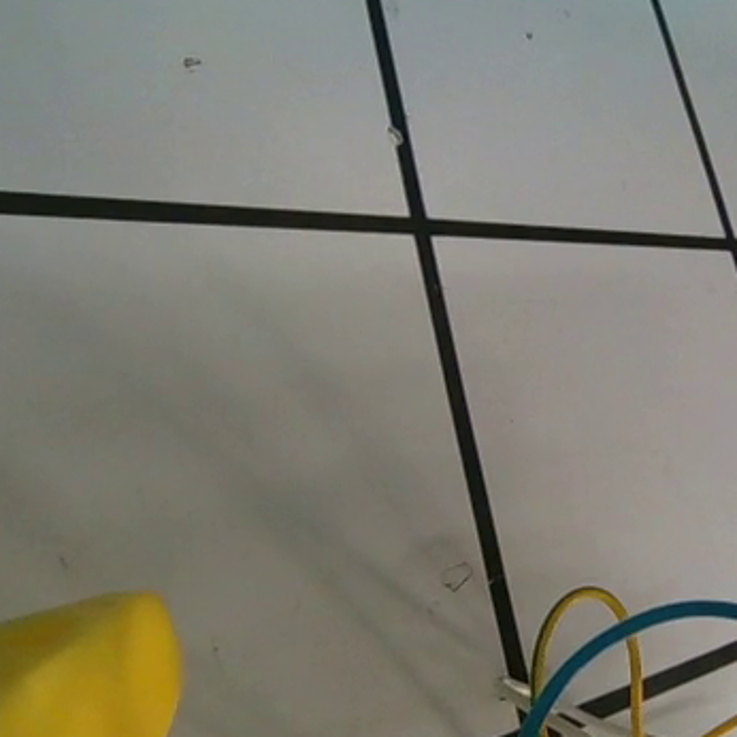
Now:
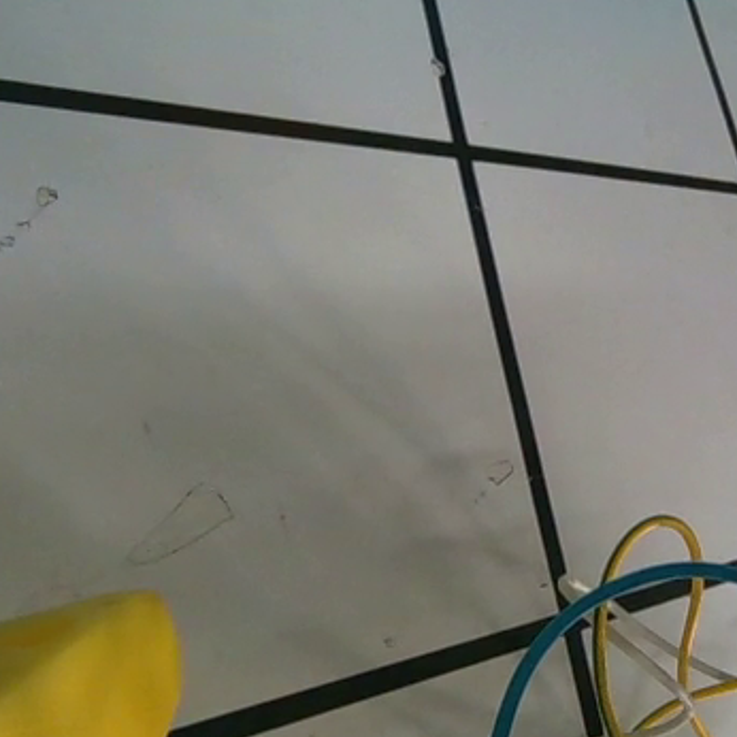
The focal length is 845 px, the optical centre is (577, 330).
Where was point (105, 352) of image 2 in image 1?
[17, 482]
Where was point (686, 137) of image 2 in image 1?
[664, 192]
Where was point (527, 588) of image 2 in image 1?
[486, 705]
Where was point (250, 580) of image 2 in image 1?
[176, 725]
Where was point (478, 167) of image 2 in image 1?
[437, 242]
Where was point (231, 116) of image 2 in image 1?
[165, 206]
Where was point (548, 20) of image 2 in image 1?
[516, 76]
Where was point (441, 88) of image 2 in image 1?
[399, 158]
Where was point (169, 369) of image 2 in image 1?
[89, 495]
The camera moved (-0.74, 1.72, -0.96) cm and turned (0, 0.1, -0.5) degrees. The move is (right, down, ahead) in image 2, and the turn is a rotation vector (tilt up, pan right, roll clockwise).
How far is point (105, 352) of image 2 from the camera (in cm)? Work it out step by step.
Match in image 1: (17, 482)
Lens distortion: too large to triangulate
Depth ~ 12.6 cm
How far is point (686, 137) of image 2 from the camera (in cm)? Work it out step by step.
Match in image 1: (664, 192)
Lens distortion: small
With the camera's turn undone = (664, 192) rotated by (0, -0.1, 0.5) degrees = (664, 193)
Shift in y = 193 - 137 = 56 px
Pixels from centre = 193 - 330 = -137 px
Depth = (focal length * move down - pixels from centre * move ahead) / shift = (845 * 1.72 - (-137) * (-0.96)) / 56 = (1453.4 - 131.52) / 56 = 1321.88 / 56 = 23.6 cm
